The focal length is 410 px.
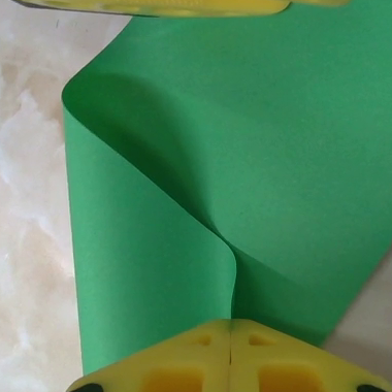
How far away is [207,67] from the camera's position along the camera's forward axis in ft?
0.347

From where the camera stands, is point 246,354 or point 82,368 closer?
point 246,354

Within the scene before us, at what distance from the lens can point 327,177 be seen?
0.089 m

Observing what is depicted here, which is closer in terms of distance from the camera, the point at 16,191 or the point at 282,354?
the point at 282,354

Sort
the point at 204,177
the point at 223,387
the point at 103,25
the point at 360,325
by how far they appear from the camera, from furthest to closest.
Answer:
the point at 103,25
the point at 204,177
the point at 360,325
the point at 223,387

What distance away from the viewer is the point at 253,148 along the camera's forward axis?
9.8 centimetres

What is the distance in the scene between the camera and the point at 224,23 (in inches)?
4.10

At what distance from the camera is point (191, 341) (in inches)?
3.15

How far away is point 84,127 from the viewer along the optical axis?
12.4cm

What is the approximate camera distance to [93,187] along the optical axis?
0.119m

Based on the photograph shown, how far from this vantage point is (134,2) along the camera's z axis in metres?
0.089

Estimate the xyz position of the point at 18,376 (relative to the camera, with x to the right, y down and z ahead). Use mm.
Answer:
(-56, 57, 134)

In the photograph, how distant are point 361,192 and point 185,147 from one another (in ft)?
0.152

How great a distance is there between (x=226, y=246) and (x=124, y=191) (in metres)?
0.033

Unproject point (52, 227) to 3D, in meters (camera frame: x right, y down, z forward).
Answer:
(-0.045, 0.010, 0.132)

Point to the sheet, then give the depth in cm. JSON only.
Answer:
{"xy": [293, 141], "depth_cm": 9.3}

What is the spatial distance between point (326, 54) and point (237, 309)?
2.50 inches

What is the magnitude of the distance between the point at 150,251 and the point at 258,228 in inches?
1.19
